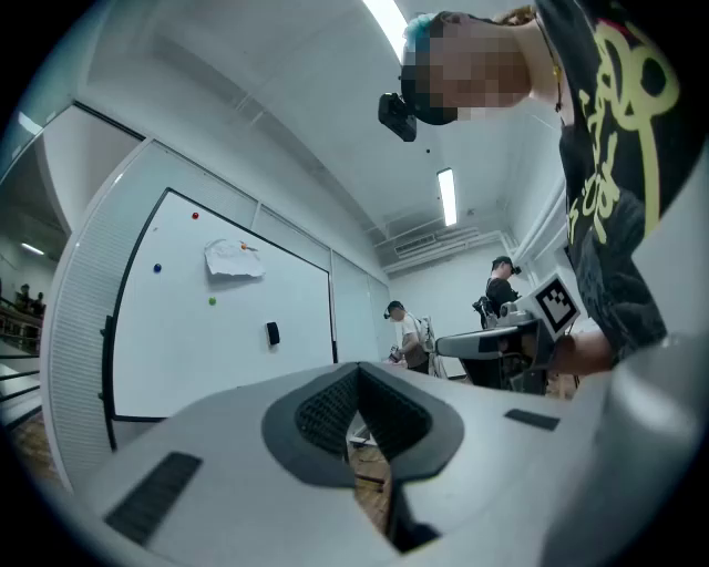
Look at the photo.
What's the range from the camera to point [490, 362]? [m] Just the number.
0.17
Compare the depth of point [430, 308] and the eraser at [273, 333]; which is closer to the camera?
eraser at [273, 333]
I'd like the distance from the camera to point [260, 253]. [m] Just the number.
0.80
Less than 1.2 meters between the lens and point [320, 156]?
No
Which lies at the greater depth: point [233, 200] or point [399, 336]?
point [399, 336]
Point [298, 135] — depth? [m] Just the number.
1.60
